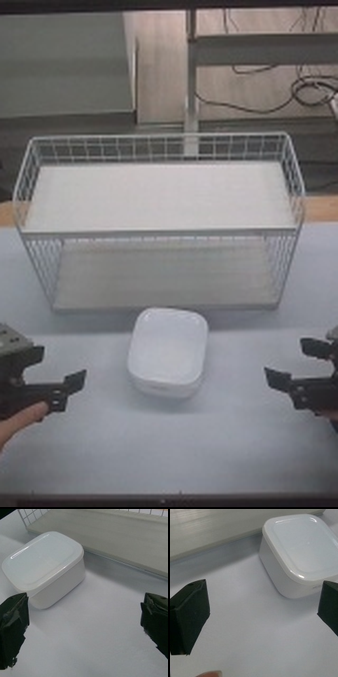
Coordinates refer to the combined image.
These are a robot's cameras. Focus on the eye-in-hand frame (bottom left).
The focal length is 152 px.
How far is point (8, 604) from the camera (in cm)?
8.3
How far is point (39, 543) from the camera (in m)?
0.274
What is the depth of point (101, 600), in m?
0.250
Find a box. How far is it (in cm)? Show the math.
Pixel: (44, 567)
Opposite edges: (18, 590), (78, 542)
Span in the image = √((78 - 18)² + (590 - 542)²) = 77 px
Real span ≈ 12.2 cm
Depth = focal length × real span / span in the image = 152 × 12.2 / 77 = 24.1 cm
